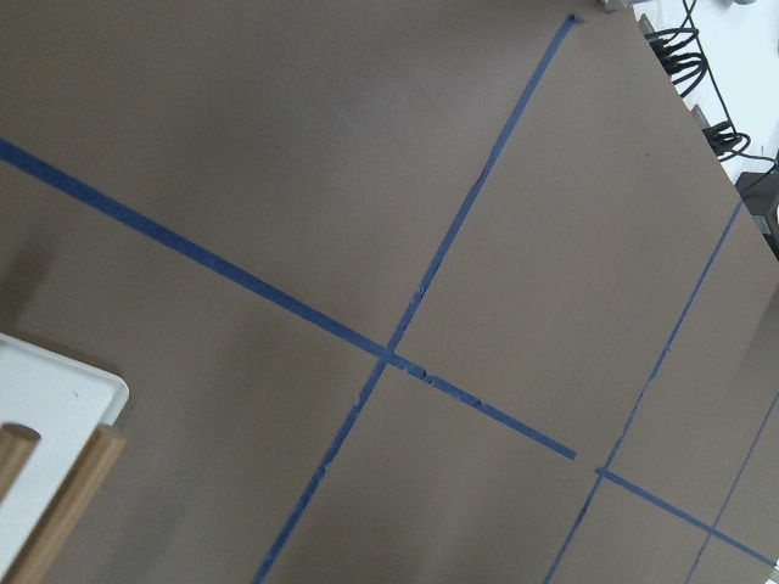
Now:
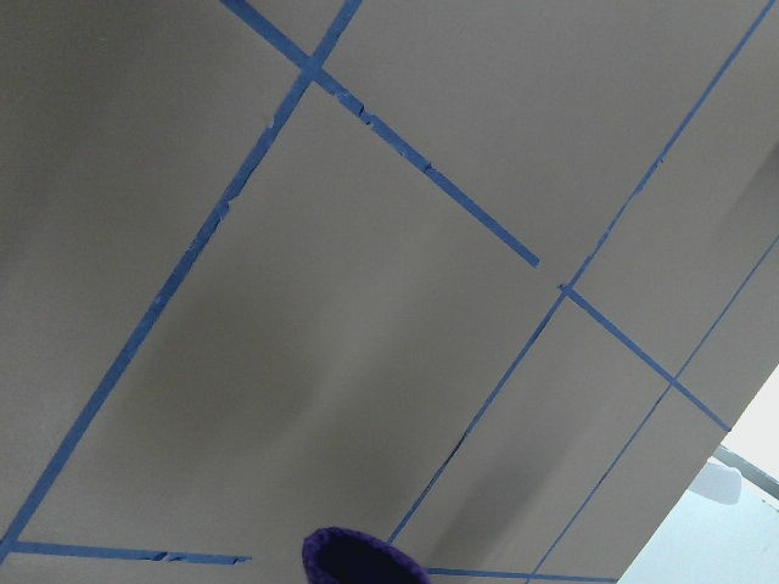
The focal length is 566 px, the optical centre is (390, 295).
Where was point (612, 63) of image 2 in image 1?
[616, 289]
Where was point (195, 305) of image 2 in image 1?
[298, 556]
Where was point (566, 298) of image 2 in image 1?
[603, 479]
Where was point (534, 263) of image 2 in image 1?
[573, 457]
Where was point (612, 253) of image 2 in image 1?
[639, 432]
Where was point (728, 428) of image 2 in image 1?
[773, 563]
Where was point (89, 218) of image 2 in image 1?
[222, 504]
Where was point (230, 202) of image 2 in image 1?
[326, 466]
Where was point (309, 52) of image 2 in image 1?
[384, 344]
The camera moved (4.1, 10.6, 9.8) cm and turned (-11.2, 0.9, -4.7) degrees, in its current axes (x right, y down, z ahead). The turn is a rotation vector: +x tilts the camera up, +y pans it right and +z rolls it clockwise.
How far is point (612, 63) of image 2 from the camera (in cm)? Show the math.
Match in image 1: (616, 289)
Lens distortion: small
Corrected for the turn = (616, 289) rotated by (11.2, -0.9, 4.7) degrees = (614, 196)
Parallax in y = 196 − 63 = 133 px
Pixels from centre = 196 − 295 = -99 px
Depth = (focal length × move down − pixels from centre × move ahead) / parallax = (566 × 10.6 − (-99) × 9.8) / 133 = (5999.6 − (-970.2)) / 133 = 6969.8 / 133 = 52.4 cm
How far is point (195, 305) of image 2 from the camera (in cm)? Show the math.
Match in image 1: (298, 556)
Lens distortion: small
Corrected for the turn = (298, 556) rotated by (11.2, -0.9, 4.7) degrees = (280, 424)
Parallax in y = 424 − 305 = 119 px
Pixels from centre = 424 − 295 = 129 px
Depth = (focal length × move down − pixels from centre × move ahead) / parallax = (566 × 10.6 − 129 × 9.8) / 119 = (5999.6 − 1264.2) / 119 = 4735.4 / 119 = 39.8 cm
